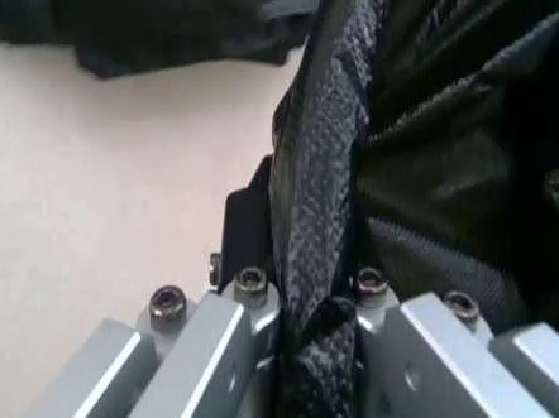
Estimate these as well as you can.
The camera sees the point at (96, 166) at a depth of 0.406 m.
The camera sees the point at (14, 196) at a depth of 0.373 m.
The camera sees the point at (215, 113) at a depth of 0.460 m.
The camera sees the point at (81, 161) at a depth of 0.396 m.
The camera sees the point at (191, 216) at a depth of 0.487 m.
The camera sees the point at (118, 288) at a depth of 0.465 m.
